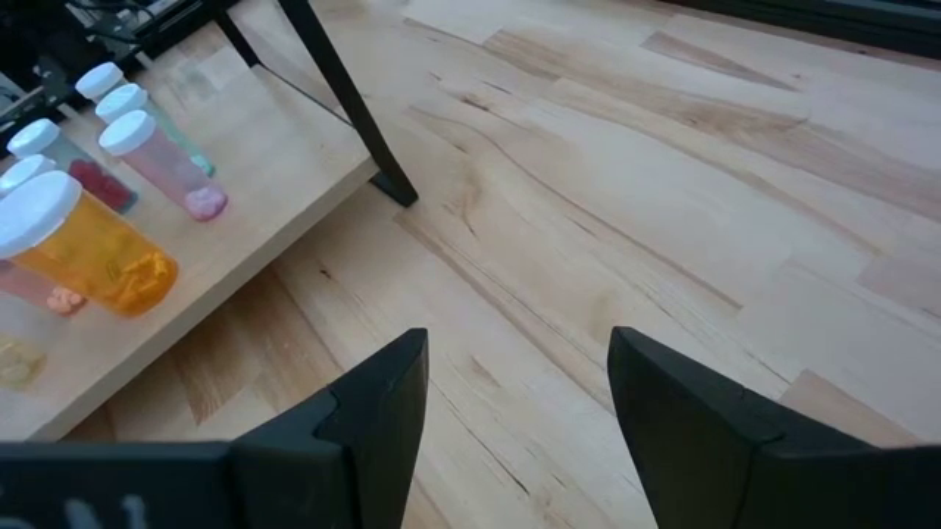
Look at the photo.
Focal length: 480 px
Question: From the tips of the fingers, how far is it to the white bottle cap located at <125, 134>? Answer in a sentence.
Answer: The gap from the gripper tips to the white bottle cap located at <125, 134> is around 23.7 centimetres.

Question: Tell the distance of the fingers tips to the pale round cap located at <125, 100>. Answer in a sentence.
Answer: The distance separating the pale round cap located at <125, 100> from the fingertips is 27.1 centimetres.

